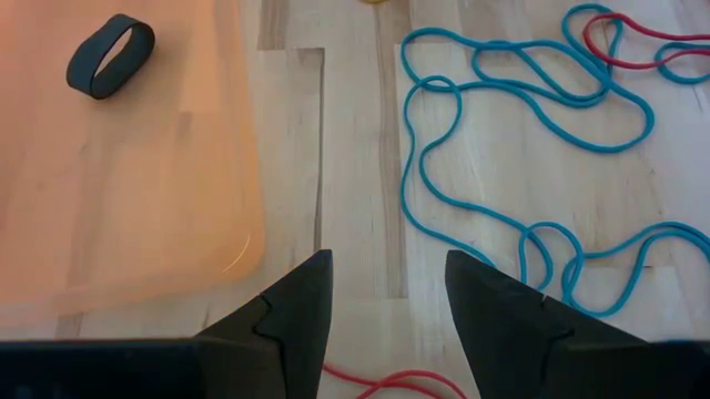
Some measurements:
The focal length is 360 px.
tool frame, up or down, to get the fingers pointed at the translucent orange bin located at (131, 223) It's down.
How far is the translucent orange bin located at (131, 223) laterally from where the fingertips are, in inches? Should be 5.2 inches left.
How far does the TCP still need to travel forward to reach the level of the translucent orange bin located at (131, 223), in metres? Approximately 0.080 metres.
